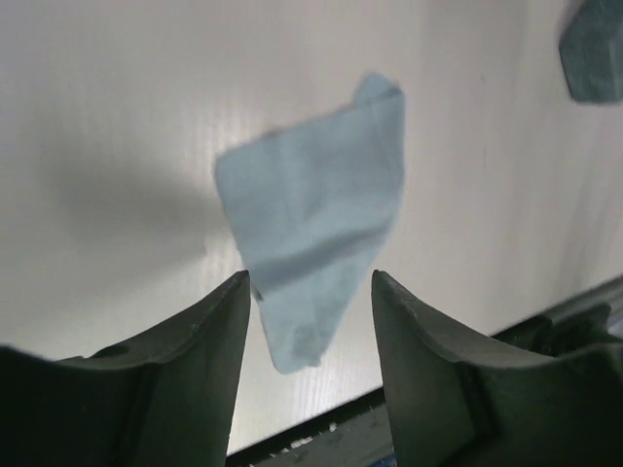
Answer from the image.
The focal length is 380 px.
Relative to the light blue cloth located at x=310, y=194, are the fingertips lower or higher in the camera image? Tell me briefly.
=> The fingertips are lower in the camera image.
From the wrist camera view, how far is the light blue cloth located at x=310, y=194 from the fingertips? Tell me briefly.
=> Estimated at 5.1 centimeters.
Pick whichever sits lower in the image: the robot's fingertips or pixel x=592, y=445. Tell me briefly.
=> In the image, pixel x=592, y=445 appears lower than the robot's fingertips.
